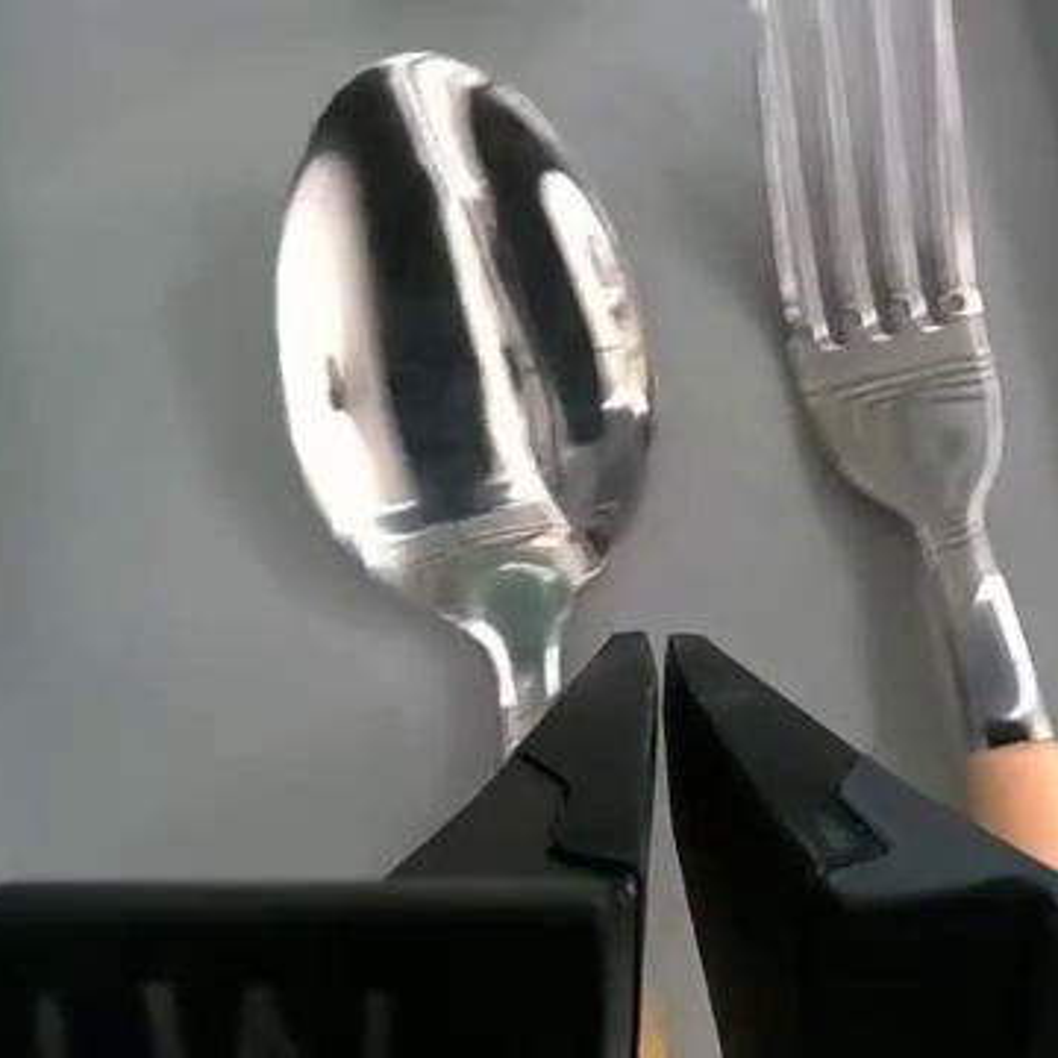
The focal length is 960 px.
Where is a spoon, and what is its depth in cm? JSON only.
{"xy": [462, 357], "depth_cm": 11.0}
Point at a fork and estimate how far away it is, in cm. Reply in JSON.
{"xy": [889, 339], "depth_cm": 11.8}
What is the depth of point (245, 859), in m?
0.114
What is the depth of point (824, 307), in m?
0.119
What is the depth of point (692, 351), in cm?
12.2
